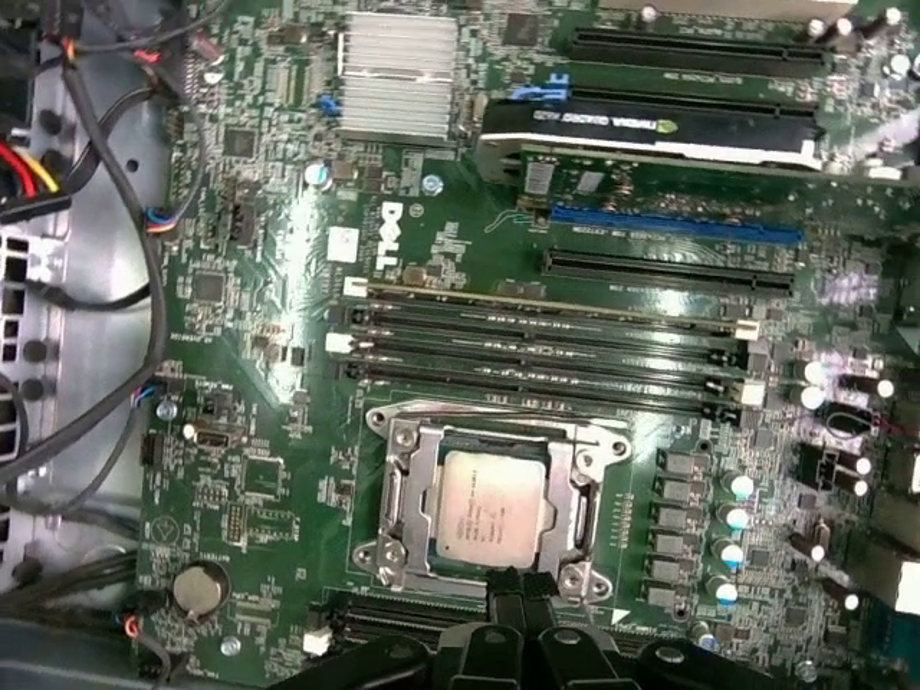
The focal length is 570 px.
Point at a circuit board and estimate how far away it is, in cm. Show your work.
Pixel: (637, 298)
Edge pixels: (172, 342), (908, 344)
Size in pixels = √((908 - 172)² + (344 - 342)²) = 736 px
True size ≈ 28.4 cm
Distance from the camera = focal length × true size / size in pixels = 570 × 28.4 / 736 = 22.0 cm
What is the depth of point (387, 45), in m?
0.209
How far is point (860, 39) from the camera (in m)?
0.205
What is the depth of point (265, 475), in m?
0.230
